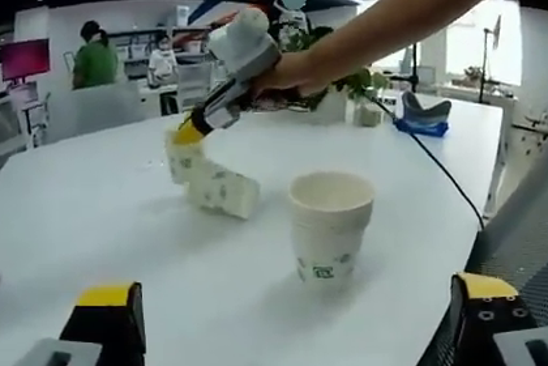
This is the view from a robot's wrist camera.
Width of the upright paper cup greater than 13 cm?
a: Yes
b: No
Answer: b
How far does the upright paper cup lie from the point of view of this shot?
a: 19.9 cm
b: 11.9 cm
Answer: a
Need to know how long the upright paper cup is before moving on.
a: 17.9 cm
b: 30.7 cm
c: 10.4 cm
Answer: c
